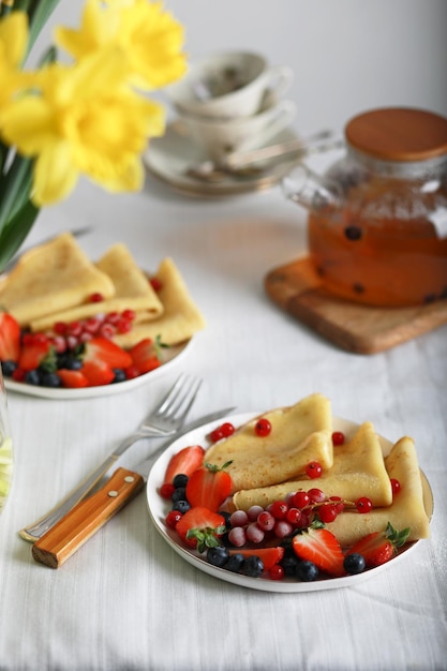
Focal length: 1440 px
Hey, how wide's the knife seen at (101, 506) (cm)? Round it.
2 cm.
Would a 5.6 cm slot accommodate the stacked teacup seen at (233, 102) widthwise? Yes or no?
No.
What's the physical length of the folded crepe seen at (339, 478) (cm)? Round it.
10 cm.
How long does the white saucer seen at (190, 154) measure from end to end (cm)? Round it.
14 cm.
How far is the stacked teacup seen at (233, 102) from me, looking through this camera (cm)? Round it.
139 cm.
